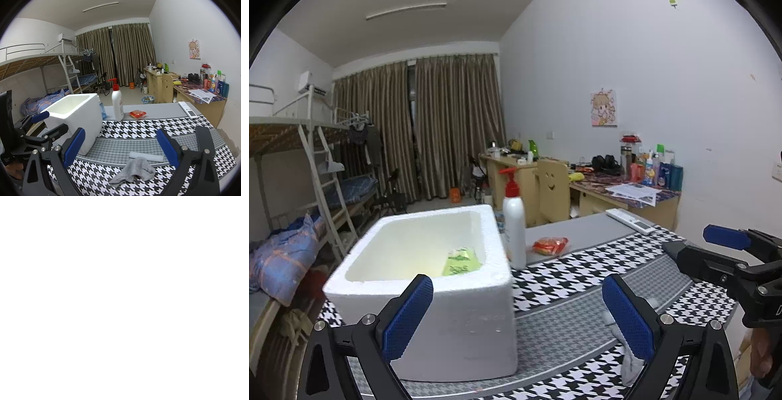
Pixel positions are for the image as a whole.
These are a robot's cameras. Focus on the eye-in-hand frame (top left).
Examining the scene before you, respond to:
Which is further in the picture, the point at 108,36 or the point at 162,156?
the point at 108,36

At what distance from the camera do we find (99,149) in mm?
292

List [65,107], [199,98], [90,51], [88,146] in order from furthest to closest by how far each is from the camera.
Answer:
[90,51] → [199,98] → [65,107] → [88,146]

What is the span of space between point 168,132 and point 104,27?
4320mm

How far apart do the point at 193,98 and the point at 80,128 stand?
76.7cm

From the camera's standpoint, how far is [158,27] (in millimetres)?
2034

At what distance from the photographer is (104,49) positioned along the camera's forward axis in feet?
11.056

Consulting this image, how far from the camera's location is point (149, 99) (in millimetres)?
1790

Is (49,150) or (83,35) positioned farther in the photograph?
(83,35)

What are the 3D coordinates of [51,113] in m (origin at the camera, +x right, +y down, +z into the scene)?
(-0.214, 0.034, 0.226)

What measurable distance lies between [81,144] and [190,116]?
0.469 metres

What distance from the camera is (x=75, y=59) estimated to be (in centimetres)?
297.2

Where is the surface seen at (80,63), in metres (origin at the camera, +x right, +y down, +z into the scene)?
(-1.839, -1.797, 3.690)

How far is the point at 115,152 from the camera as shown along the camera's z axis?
277 mm

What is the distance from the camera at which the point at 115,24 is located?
2.854 metres

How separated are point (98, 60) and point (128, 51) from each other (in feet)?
4.291

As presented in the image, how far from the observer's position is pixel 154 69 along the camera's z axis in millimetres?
2583
